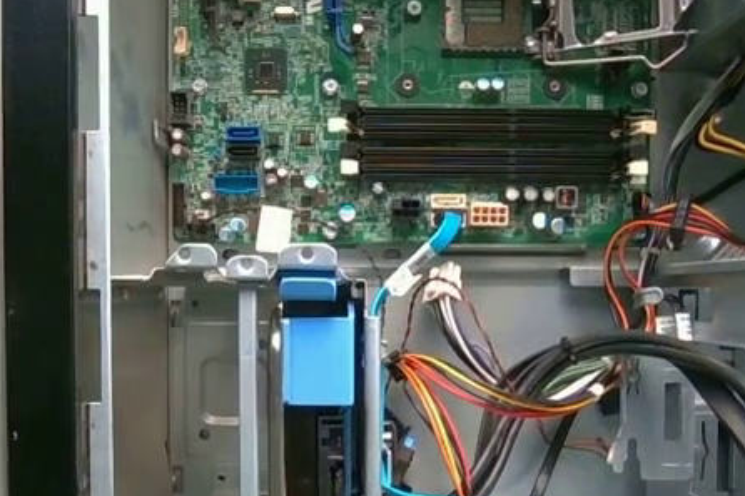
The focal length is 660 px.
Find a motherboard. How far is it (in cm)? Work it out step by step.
Location: (393, 65)
Opposite edges: (171, 75), (652, 75)
Size in pixels = 652 - 171 = 481 px
Physical size ≈ 24.5 cm
Distance = focal length * physical size / size in pixels = 660 * 24.5 / 481 = 33.6 cm
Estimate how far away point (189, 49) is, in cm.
33.2
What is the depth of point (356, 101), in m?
0.31
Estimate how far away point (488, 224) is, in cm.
32.9
